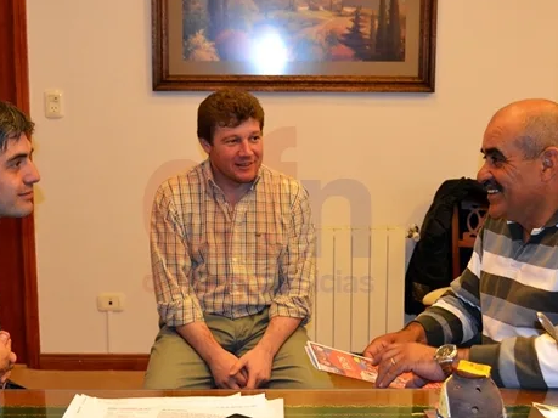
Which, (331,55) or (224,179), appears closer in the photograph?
(224,179)

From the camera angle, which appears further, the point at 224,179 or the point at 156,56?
the point at 156,56

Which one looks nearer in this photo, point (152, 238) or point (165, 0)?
point (152, 238)

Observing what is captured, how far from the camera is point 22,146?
202cm

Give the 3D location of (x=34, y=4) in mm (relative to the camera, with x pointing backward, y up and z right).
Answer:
(-3495, 907, -1082)

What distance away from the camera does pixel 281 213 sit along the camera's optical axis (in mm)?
2585

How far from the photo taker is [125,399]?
1.48 metres

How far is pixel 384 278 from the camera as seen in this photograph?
3621 mm

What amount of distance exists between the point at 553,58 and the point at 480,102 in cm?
38

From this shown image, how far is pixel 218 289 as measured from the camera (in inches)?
99.4

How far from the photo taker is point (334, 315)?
364cm

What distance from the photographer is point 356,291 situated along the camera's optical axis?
3623mm

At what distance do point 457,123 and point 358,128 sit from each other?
452 millimetres

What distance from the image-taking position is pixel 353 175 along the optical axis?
362 cm

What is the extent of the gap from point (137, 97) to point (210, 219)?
3.99 feet

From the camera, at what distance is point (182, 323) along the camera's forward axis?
2.43 meters

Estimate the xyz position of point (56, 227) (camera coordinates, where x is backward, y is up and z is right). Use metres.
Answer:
(-3.61, -0.09, -1.02)

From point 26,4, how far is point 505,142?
2.42m

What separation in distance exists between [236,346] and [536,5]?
2.15 m

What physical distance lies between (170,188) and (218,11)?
125 centimetres

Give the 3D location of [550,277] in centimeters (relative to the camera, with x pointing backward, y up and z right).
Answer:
(-180, -15, 61)
